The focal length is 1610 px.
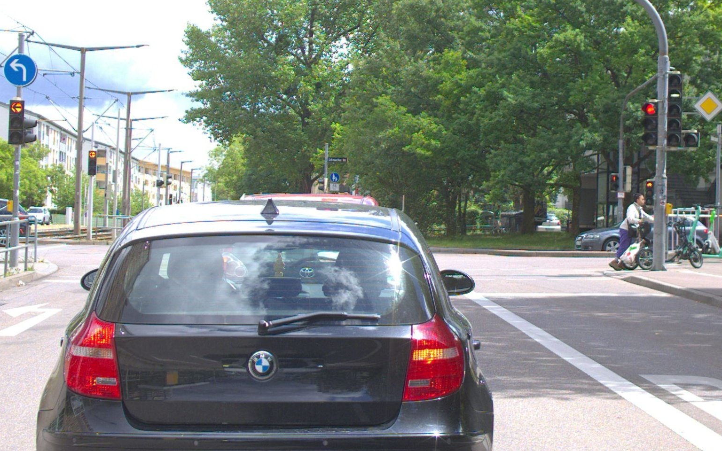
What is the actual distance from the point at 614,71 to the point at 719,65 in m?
3.70

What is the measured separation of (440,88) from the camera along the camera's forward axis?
222ft

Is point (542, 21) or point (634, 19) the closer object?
point (634, 19)

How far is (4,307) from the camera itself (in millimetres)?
20191

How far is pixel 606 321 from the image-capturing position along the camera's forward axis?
18.8 m

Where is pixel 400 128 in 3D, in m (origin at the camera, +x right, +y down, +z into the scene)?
(1.65, -4.05, 67.74)

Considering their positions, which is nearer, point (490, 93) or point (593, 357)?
point (593, 357)

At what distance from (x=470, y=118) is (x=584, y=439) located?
5763 centimetres

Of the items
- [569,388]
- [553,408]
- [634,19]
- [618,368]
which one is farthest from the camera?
[634,19]

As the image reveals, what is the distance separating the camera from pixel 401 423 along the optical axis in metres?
5.50

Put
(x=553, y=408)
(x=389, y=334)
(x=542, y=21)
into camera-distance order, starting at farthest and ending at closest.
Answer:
(x=542, y=21), (x=553, y=408), (x=389, y=334)

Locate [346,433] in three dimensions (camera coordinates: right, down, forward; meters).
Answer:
(-0.05, 0.70, 5.51)

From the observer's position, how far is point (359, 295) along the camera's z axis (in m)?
6.08

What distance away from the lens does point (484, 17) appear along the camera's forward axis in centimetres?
6877

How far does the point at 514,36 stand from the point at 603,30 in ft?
16.1

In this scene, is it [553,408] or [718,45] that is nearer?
[553,408]

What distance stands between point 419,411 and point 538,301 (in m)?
16.8

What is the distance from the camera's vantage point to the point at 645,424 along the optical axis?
1037cm

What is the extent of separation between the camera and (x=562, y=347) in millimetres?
15745

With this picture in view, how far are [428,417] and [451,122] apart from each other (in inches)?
2365

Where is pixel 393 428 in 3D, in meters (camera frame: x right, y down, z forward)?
(0.11, 0.69, 5.54)

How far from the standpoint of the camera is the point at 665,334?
17.4 meters

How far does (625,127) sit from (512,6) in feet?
25.9
